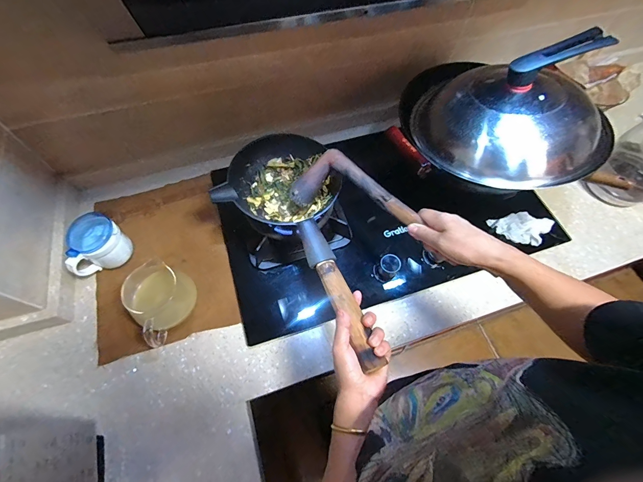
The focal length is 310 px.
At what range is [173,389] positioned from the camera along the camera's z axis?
573 millimetres

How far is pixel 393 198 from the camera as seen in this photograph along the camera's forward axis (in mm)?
485

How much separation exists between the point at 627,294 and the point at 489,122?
5.069 ft

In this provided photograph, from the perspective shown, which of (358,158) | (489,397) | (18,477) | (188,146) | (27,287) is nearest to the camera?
(489,397)

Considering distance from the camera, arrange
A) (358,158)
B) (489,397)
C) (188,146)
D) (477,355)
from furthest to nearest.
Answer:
(477,355), (358,158), (188,146), (489,397)

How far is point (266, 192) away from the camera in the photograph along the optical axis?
660mm

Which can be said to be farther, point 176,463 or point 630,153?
point 630,153

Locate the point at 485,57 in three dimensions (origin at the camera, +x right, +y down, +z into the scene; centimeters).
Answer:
(44.7, -50.0, 84.8)

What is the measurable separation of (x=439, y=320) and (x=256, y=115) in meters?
0.634

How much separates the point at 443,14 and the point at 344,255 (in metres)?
0.597

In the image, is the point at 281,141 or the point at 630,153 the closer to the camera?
the point at 281,141

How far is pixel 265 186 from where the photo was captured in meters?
0.661

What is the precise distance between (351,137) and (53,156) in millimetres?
687

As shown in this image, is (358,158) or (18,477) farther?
(358,158)

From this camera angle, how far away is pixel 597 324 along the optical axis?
0.345m

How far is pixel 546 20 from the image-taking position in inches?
41.17

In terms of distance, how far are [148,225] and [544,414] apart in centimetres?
76.9

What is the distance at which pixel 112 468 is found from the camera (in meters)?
0.515

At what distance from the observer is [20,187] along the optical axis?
0.619 metres

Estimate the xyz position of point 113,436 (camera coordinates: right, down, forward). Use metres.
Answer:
(-0.360, 0.338, 0.537)

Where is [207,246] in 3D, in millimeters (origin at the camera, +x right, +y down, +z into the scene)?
(-258, 13, 700)

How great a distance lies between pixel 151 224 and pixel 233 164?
0.271 m

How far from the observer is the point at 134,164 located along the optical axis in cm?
74.0
